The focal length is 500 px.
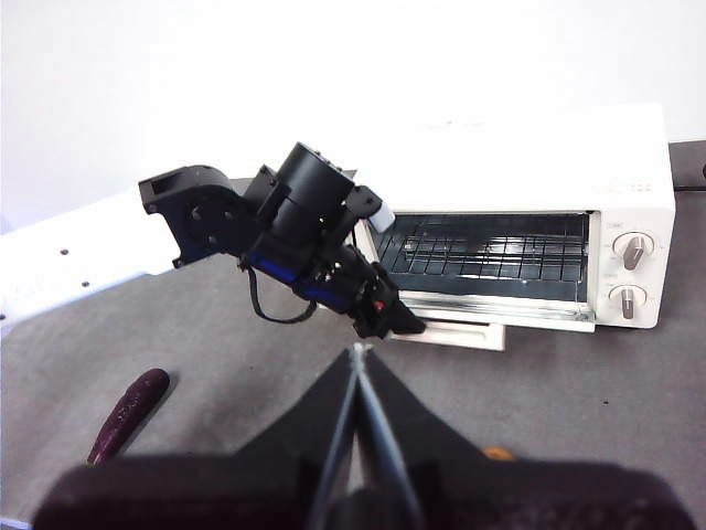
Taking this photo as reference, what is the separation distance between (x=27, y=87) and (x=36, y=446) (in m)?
0.78

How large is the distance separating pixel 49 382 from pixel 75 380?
0.05 meters

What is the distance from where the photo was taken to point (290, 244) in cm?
43.5

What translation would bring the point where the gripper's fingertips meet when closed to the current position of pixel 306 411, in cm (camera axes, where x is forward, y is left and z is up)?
(-4.0, 1.0, -0.2)

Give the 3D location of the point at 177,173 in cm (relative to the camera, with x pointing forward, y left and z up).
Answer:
(39.7, 14.7, 7.1)

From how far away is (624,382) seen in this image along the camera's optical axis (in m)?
0.56

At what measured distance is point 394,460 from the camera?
0.268 feet

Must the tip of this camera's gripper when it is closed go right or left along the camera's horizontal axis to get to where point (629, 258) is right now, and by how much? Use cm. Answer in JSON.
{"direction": "right", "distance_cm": 26.9}

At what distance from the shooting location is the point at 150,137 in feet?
3.62

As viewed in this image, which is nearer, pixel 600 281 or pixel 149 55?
pixel 600 281

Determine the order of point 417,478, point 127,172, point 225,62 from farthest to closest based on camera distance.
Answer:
1. point 127,172
2. point 225,62
3. point 417,478

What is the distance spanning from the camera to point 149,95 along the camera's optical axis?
3.371 ft

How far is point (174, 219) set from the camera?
38.0 cm

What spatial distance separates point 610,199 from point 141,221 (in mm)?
423

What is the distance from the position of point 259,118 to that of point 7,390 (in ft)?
2.14

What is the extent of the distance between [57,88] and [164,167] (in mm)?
260

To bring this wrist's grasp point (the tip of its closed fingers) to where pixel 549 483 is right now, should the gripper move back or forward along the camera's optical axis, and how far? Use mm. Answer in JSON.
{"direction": "back", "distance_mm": 78}

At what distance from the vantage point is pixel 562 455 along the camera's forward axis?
0.52 metres

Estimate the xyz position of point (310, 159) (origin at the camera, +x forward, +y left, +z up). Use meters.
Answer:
(0.413, 0.043, 0.086)

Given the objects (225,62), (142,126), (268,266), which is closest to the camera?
(268,266)

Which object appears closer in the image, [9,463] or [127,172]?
[9,463]

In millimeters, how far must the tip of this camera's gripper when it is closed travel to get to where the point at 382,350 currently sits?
549

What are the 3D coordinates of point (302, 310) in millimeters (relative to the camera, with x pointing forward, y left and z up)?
(771, 92, -74)

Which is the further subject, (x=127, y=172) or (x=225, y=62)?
(x=127, y=172)

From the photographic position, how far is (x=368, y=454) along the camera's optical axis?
107 millimetres

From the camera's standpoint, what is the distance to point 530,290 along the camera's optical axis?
0.62 metres

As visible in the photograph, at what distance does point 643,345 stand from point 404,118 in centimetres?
55.8
